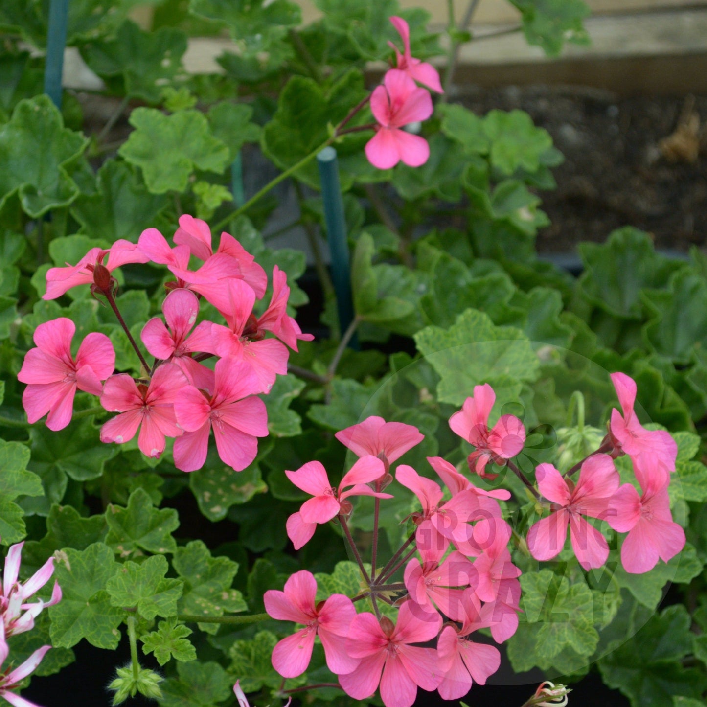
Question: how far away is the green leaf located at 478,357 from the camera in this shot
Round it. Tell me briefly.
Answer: Depth: 60 cm.

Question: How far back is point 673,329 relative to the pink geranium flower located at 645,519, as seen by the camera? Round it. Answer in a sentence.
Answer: The gap is 31 cm.

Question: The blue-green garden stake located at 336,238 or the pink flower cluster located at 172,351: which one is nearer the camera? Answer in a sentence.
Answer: The pink flower cluster is closer to the camera.

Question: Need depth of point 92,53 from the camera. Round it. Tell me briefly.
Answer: Depth: 77 cm.

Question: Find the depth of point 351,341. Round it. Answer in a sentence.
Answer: It's about 75 cm away.

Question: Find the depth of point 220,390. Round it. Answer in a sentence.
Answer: The depth is 46 cm.

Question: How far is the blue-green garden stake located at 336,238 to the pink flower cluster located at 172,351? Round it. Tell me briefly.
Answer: Straight line: 24 cm.

